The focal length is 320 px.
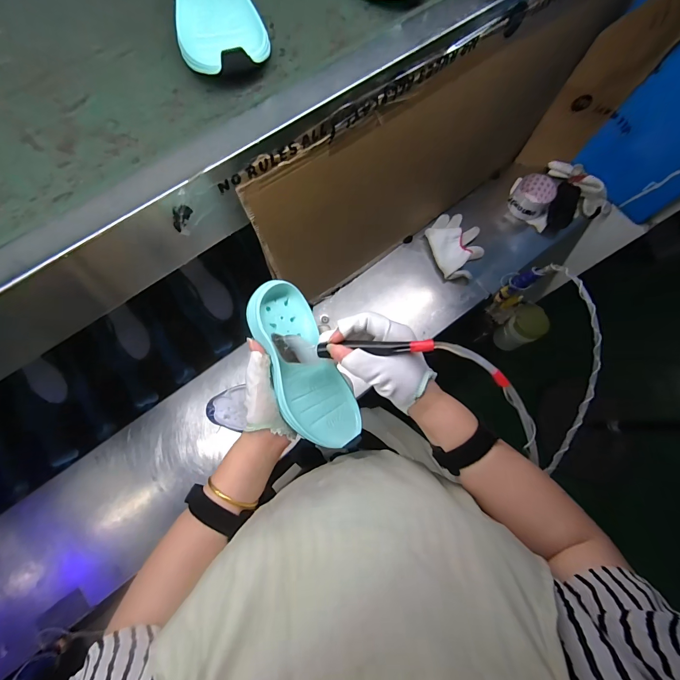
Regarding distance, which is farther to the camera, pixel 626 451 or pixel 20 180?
pixel 626 451

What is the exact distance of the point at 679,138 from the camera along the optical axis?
0.622m

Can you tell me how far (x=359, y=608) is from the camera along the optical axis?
196 millimetres

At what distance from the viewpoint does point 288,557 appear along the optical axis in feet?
0.767

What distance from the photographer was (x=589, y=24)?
50.5 cm

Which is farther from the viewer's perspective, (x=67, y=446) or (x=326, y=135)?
(x=67, y=446)

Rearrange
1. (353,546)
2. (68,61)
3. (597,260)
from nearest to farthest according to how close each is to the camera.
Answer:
(353,546) < (68,61) < (597,260)

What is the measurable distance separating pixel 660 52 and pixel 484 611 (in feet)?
2.748

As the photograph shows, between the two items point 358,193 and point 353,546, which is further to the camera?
point 358,193

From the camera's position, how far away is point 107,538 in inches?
22.74

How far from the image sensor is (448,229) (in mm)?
711

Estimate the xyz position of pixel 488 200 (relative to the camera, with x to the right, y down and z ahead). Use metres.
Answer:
(0.381, -0.358, 0.830)

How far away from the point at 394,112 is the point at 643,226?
2.261 feet

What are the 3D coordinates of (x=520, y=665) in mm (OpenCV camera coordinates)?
(93, 167, 166)

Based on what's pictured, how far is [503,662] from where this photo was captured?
168 millimetres

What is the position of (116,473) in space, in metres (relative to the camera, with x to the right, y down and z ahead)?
(-0.419, 0.249, 0.603)

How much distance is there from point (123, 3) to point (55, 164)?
0.214 metres

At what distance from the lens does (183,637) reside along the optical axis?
203 millimetres

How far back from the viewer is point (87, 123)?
0.307 m

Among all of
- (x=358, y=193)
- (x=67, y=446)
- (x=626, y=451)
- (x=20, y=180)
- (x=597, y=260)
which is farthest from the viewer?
(x=626, y=451)

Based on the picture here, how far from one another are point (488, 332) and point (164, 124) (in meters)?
0.778
